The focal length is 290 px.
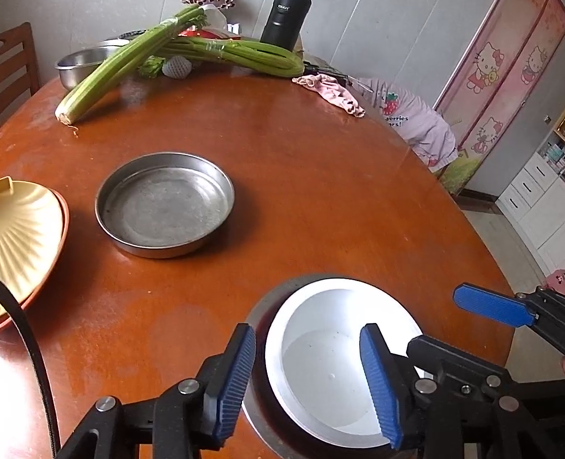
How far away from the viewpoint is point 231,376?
8.3 cm

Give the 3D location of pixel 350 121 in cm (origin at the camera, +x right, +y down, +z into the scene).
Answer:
(14.2, -23.8, 58.4)

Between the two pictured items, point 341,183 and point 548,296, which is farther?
point 341,183

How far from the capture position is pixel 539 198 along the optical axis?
6.696 ft

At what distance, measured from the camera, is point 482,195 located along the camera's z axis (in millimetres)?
2402

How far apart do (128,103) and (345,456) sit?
54.1 centimetres

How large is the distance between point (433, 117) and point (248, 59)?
0.981 m

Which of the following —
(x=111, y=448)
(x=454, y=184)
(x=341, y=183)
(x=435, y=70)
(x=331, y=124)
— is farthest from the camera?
(x=454, y=184)

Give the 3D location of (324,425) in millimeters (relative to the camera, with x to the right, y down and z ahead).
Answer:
(20, 100, 123)

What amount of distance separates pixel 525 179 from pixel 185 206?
324.8 cm

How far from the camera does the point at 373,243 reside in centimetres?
32.3

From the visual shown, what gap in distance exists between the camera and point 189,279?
0.229m

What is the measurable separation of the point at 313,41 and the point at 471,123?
131.4 cm

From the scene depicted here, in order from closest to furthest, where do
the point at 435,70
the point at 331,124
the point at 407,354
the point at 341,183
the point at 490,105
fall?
the point at 407,354 < the point at 341,183 < the point at 331,124 < the point at 435,70 < the point at 490,105

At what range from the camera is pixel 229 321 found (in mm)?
213

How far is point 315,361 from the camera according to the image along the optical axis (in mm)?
191

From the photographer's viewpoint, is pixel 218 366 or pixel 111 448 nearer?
pixel 111 448

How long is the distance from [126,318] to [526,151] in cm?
321.2

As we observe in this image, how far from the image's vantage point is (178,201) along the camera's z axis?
28.4 centimetres

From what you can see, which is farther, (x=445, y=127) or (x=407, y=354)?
(x=445, y=127)

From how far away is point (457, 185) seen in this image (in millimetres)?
2152

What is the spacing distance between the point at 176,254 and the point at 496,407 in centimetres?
23.4

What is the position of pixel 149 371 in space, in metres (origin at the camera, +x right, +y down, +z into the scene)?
(-0.096, 0.095, 0.168)
